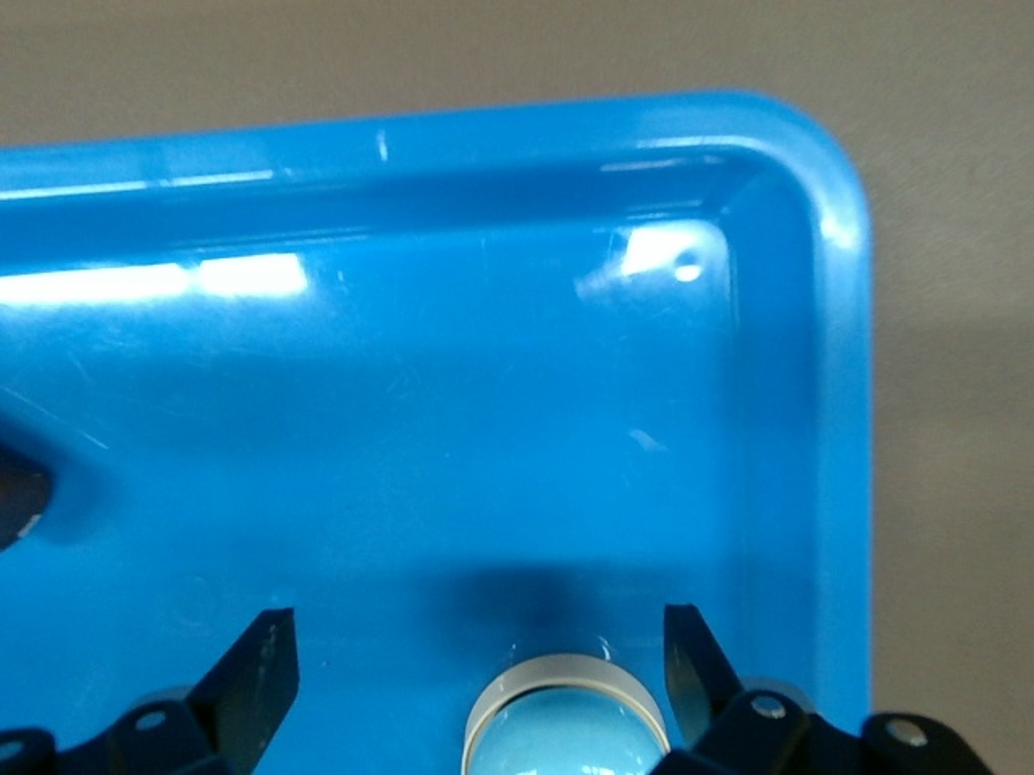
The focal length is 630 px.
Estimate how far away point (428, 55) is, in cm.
17.6
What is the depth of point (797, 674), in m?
0.170
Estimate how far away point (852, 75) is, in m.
0.172
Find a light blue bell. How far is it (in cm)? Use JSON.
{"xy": [566, 725], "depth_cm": 16.8}
